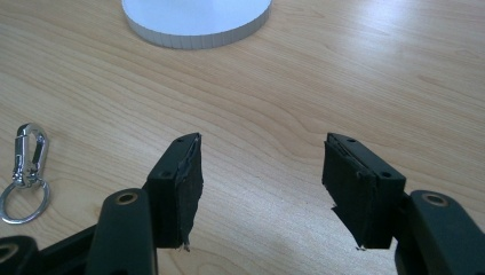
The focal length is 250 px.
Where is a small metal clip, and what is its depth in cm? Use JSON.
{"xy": [28, 170], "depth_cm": 16.2}
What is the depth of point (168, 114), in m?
0.202
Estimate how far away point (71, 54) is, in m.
0.242
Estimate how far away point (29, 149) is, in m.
0.182
